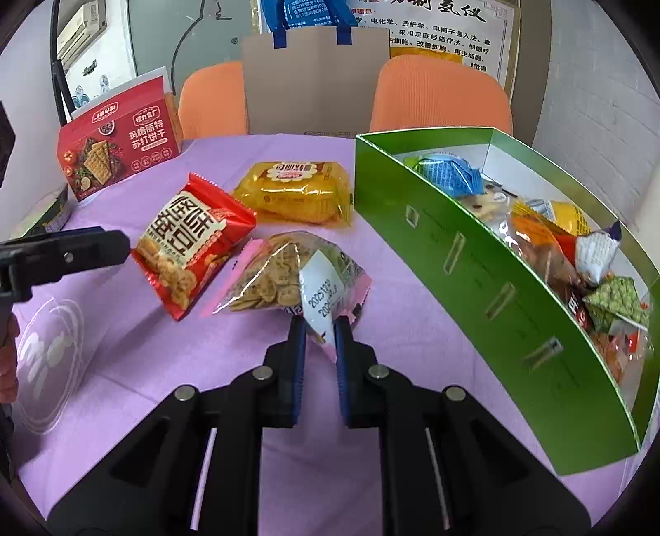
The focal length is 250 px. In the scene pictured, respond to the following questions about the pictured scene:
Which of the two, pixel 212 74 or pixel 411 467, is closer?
pixel 411 467

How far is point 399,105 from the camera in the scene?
0.479 meters

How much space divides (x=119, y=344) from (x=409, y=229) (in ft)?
0.717

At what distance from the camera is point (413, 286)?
0.160 m

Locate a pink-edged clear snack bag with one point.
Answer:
[284,276]

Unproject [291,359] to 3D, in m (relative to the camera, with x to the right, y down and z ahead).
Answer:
(-0.009, 0.035, 0.083)

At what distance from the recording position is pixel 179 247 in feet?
0.541

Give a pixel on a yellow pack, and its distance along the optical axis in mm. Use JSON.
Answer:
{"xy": [297, 193], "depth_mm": 181}

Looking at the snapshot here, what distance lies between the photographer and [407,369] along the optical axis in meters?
0.123

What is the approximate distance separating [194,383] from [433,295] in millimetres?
157

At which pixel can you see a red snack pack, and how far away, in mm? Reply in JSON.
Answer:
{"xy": [192, 243], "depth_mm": 168}

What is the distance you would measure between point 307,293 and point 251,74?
754 millimetres

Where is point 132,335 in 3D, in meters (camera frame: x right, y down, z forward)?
(-0.133, 0.054, 0.140)

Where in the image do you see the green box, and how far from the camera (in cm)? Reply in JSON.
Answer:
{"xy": [474, 264], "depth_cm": 11.0}

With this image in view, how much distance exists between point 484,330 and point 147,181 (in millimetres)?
422

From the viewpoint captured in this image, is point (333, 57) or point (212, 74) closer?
point (333, 57)

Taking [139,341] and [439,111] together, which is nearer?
[139,341]

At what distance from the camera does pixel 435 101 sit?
1.481 ft

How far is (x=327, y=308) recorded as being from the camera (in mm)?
108

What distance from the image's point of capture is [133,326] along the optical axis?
145 mm

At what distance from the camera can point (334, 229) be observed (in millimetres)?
202
